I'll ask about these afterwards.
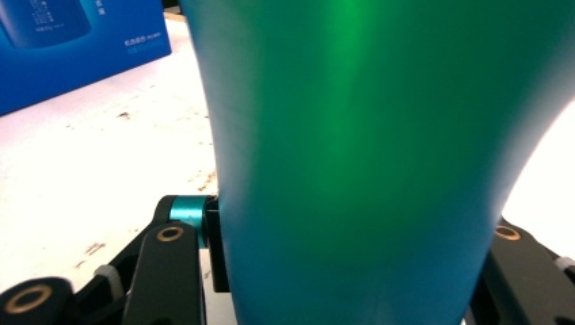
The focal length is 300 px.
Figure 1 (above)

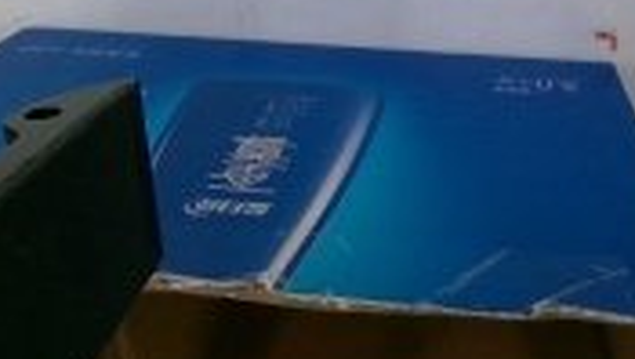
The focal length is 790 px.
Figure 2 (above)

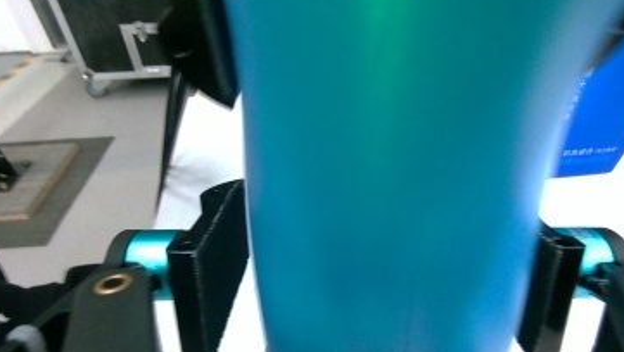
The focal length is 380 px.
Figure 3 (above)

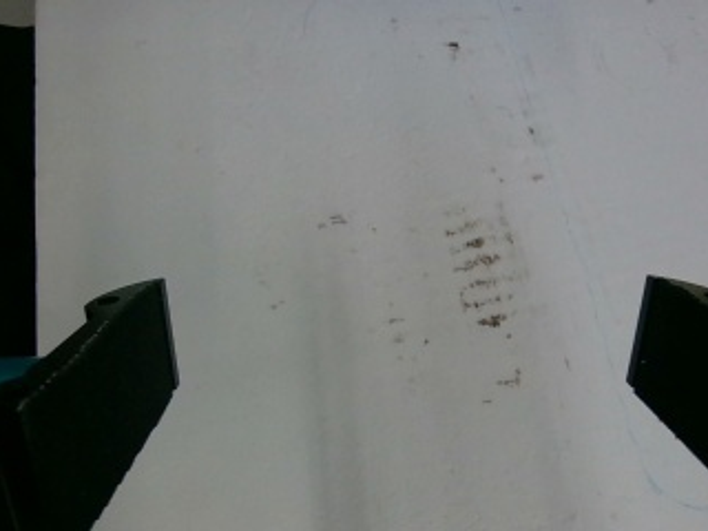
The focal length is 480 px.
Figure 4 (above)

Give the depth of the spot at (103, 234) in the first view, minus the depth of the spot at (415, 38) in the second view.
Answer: -157 mm
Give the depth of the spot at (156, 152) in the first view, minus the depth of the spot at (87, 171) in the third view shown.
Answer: -1168 mm
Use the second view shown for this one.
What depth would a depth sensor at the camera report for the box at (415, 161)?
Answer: 238 mm
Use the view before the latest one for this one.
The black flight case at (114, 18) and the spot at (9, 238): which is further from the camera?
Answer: the black flight case at (114, 18)
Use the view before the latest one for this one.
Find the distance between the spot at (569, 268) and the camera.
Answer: 65 mm
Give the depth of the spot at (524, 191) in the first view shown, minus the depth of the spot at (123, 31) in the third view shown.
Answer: -1483 mm
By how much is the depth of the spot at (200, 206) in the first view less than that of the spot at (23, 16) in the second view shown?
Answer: 255 mm
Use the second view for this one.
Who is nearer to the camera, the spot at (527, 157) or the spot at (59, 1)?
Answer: the spot at (527, 157)
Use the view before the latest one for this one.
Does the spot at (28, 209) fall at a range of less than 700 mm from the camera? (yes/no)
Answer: no
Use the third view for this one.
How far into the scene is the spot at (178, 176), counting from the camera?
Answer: 340 mm
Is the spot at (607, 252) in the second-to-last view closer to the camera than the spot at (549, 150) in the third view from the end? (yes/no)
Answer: yes
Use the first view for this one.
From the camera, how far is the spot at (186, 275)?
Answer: 61 mm
